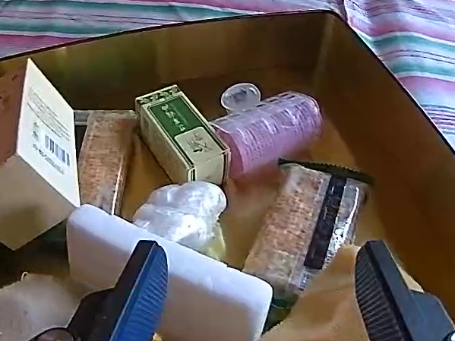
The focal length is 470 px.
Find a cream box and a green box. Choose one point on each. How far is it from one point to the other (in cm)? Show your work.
Cream box: at (20, 156), depth ≈ 19.7 cm
Green box: at (184, 132), depth ≈ 28.3 cm
Gap in the image plane ≈ 6.6 cm
Depth gap = 28.3 − 19.7 = 8.6 cm
Total distance = √(gap in the image plane² + depth gap²) = √(6.6² + 8.6²) = 10.8 cm
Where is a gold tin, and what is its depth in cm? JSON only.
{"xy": [451, 166], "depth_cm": 25.9}
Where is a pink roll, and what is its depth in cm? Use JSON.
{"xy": [270, 125], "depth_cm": 28.9}
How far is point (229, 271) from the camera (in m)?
0.184
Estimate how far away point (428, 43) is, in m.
0.443
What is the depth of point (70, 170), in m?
0.241
